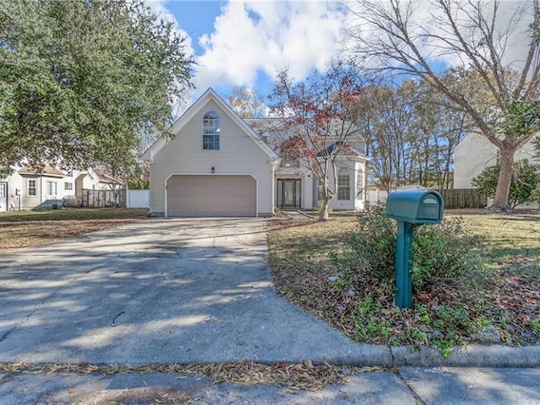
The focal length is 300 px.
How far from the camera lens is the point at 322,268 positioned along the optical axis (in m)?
5.30

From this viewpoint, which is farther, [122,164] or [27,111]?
[122,164]

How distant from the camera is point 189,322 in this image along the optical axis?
136 inches

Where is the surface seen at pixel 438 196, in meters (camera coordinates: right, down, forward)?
(1.69, -0.06, 3.10)

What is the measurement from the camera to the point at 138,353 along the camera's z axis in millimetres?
2880

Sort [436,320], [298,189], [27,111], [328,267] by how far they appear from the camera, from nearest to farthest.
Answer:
[436,320] < [328,267] < [27,111] < [298,189]

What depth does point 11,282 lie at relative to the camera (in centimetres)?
477

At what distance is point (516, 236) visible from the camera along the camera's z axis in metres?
8.45

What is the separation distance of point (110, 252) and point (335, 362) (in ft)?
19.5

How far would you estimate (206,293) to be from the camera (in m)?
4.37

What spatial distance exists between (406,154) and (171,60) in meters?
21.3

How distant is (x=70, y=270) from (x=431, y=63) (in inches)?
737

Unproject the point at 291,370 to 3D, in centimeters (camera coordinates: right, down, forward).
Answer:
(18, 147, 267)

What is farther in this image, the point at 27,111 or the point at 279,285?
the point at 27,111

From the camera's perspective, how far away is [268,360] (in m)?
2.80

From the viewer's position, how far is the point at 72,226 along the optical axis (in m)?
11.7

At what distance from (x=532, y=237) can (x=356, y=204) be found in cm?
1171

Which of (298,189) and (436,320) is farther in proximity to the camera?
(298,189)

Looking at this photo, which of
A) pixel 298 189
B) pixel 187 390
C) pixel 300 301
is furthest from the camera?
pixel 298 189

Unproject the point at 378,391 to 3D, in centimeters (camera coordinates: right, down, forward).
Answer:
(86, 149, 242)

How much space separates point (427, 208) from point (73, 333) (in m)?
3.92

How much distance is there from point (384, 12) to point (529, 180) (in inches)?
489

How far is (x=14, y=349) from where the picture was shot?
9.62 ft
